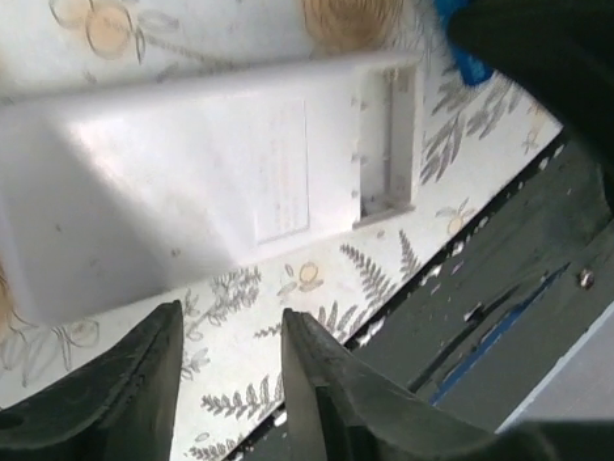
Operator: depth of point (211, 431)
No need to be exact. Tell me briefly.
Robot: 19 centimeters or so.
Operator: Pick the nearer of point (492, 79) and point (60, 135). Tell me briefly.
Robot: The closer one is point (60, 135).
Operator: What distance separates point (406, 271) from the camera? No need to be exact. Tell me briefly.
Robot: Roughly 23 centimeters from the viewpoint.
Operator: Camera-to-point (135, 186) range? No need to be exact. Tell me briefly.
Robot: Roughly 13 centimeters from the viewpoint.
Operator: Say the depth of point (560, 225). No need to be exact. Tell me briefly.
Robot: I'd say 28 centimeters.
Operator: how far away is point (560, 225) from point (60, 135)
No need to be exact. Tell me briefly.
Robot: My estimate is 24 centimeters.
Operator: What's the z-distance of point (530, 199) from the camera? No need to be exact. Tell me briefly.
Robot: About 26 centimeters.
